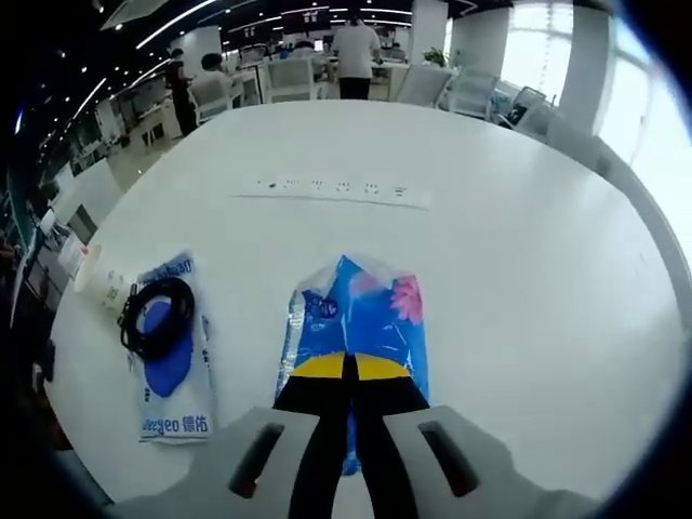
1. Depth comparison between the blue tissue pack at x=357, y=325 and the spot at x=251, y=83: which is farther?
spot at x=251, y=83
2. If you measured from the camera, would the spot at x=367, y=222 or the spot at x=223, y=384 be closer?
spot at x=223, y=384
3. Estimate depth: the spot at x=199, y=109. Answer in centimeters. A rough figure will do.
179
